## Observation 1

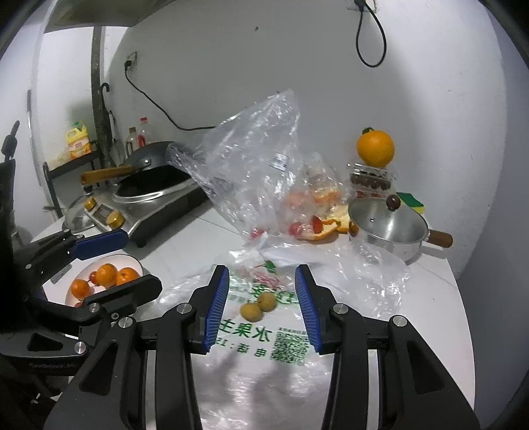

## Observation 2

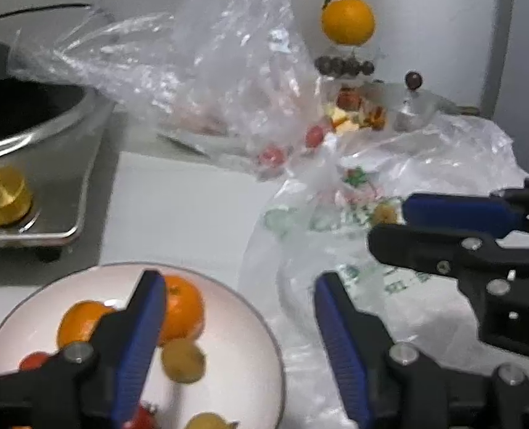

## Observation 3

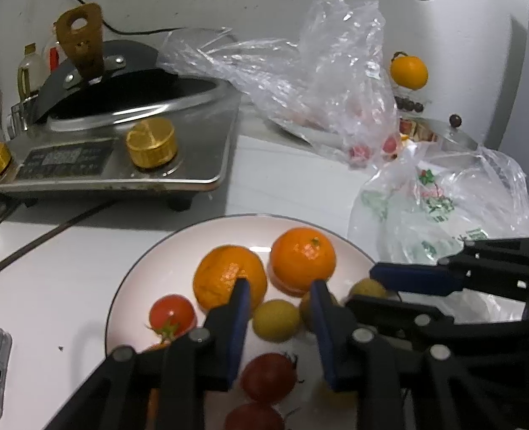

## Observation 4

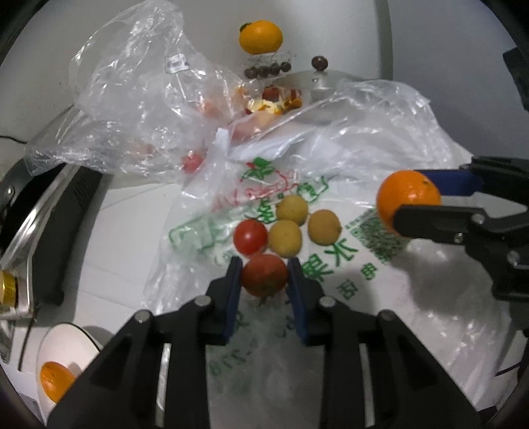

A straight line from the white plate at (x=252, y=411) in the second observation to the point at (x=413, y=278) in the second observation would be 18.5cm long.
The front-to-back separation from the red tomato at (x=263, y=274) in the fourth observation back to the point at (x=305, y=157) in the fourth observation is 7.4cm.
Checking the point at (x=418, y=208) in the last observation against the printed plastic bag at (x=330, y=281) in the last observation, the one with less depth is the point at (x=418, y=208) in the last observation.
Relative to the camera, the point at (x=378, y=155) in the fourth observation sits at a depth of 17.2cm.
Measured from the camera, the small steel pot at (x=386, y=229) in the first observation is 30.0cm away.
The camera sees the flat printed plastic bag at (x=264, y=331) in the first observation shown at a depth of 23.0cm.
